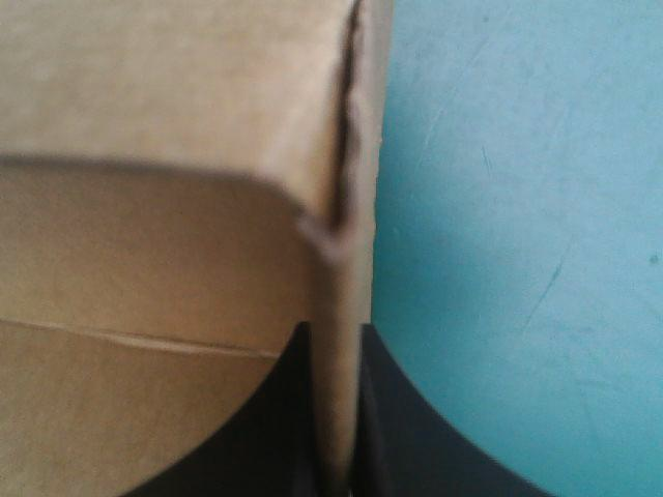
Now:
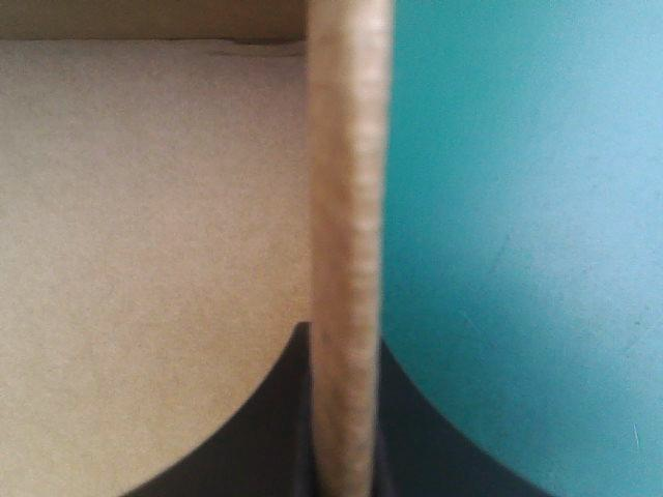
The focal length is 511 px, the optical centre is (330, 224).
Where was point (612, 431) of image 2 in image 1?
[467, 157]
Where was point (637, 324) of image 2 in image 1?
[491, 17]
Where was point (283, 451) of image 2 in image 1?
on the gripper
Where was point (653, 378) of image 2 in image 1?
[511, 83]
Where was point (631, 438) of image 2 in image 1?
[489, 161]
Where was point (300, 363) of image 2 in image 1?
on the gripper
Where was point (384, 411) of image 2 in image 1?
on the gripper
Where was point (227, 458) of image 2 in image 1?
on the gripper
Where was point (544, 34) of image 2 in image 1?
out of view
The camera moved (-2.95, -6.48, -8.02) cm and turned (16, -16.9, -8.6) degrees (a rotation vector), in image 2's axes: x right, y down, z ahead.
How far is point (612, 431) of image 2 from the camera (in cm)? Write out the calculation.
In image 1: (467, 157)
Lens distortion: small
Without the rotation = (467, 157) rotated by (-16, 16.9, 8.6) degrees = (649, 339)
Parallax in y = 339 - 431 = -92 px
Pixels from centre = 339 - 224 = 115 px
Depth = (focal length · move down - pixels from centre · move ahead) / parallax = (511 · (-6.48) - 115 · (-8.02)) / (-92) = (-3311.28 - (-922.3)) / (-92) = -2388.98 / (-92) = 26.0 cm
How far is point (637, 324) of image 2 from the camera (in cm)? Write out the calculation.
In image 1: (491, 17)
Lens distortion: small
Without the rotation = (491, 17) rotated by (-16, 16.9, 8.6) degrees = (684, 191)
Parallax in y = 191 - 324 = -133 px
Pixels from centre = 191 - 224 = -33 px
Depth = (focal length · move down - pixels from centre · move ahead) / parallax = (511 · (-6.48) - (-33) · (-8.02)) / (-133) = (-3311.28 - 264.66) / (-133) = -3575.94 / (-133) = 26.9 cm
